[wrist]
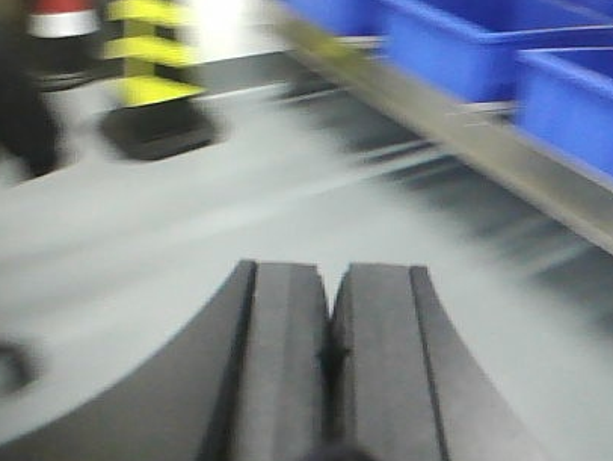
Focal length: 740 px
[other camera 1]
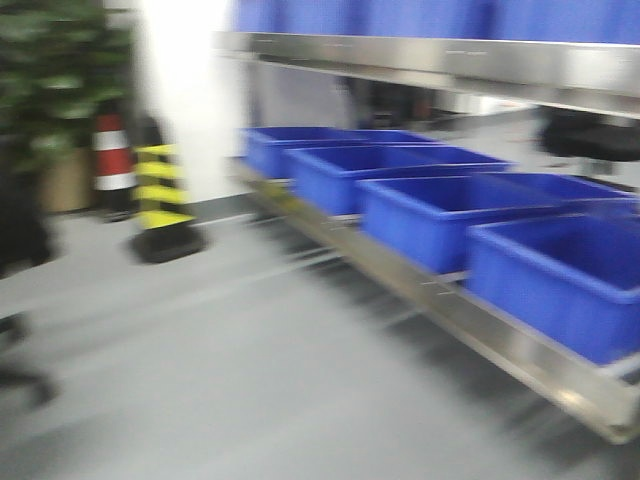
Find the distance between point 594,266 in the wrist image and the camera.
~1.81m

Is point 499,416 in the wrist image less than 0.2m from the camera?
yes

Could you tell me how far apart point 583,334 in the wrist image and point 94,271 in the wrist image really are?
~1.06m

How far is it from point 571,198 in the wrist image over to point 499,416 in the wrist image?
~1.33m

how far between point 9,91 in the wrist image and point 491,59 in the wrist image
~0.95m

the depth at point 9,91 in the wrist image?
~0.97m

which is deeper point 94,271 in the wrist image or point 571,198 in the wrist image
point 94,271 in the wrist image

